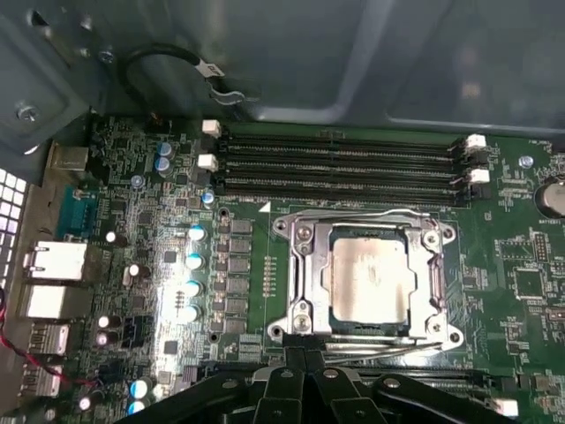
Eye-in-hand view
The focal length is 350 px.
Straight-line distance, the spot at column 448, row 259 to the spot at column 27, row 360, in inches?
8.6 inches.
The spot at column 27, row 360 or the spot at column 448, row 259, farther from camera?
The spot at column 448, row 259.
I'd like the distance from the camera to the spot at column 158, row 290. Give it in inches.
7.3 inches.
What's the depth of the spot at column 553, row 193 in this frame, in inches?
7.9 inches.
